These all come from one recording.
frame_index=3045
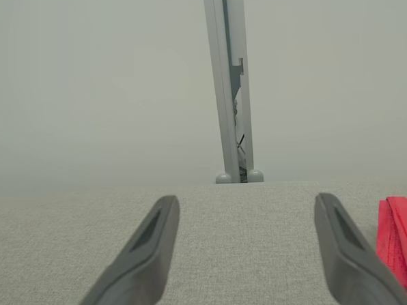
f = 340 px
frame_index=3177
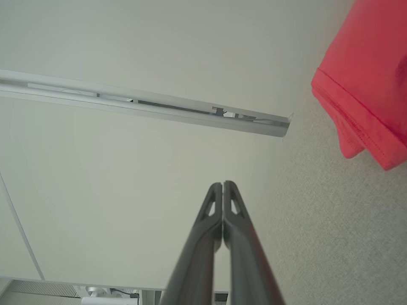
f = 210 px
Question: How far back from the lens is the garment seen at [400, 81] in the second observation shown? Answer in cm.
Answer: 10.6 centimeters

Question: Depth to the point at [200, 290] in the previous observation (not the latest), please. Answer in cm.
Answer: 30.4 centimeters

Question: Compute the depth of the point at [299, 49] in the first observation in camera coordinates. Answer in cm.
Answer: 68.7 centimeters

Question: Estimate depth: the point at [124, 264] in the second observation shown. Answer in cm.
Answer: 105.9 centimeters

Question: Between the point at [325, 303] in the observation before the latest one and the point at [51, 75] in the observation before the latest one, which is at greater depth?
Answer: The point at [51, 75] in the observation before the latest one

